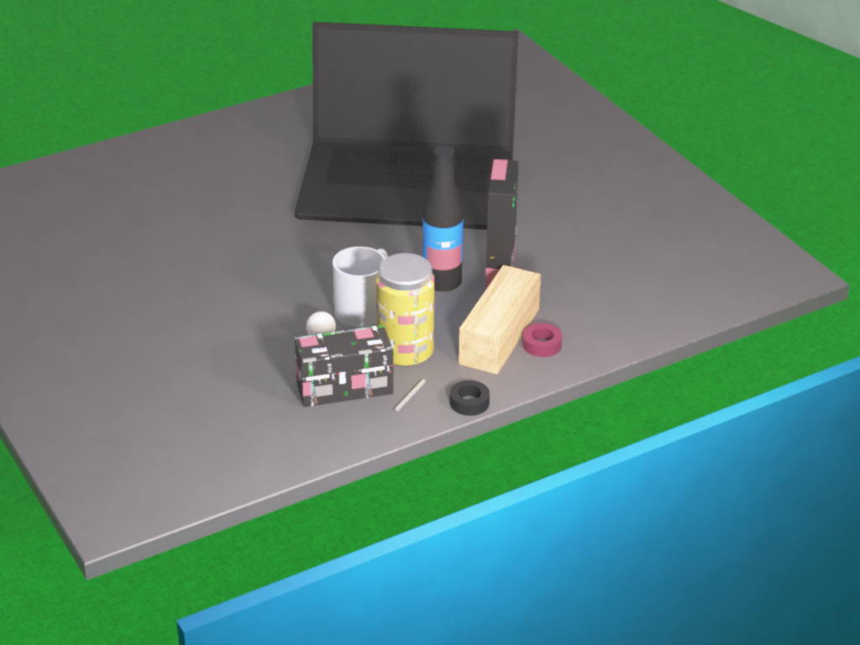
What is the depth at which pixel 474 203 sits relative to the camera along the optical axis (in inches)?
119.02

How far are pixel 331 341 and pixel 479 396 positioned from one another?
222 mm

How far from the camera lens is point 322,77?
3.12 m

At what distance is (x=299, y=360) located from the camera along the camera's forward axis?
2598mm

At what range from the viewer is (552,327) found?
108.01 inches

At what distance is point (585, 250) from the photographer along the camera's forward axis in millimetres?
2939

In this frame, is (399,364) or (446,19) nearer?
(399,364)

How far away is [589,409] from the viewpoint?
410.9cm

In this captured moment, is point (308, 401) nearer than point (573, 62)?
Yes

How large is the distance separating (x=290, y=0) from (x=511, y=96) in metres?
2.69

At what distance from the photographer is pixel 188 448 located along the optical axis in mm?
2549

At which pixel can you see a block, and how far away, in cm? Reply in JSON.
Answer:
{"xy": [499, 319], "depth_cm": 268.2}

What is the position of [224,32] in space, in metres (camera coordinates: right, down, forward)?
(-0.603, -0.852, 5.502)

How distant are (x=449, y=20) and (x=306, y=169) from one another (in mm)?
2563

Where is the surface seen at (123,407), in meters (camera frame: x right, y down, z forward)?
(-0.428, 0.119, 2.618)

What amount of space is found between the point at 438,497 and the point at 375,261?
1.19 m

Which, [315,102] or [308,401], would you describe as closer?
[308,401]

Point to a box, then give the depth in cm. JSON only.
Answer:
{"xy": [343, 365], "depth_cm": 259.4}

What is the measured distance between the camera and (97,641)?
3.54m
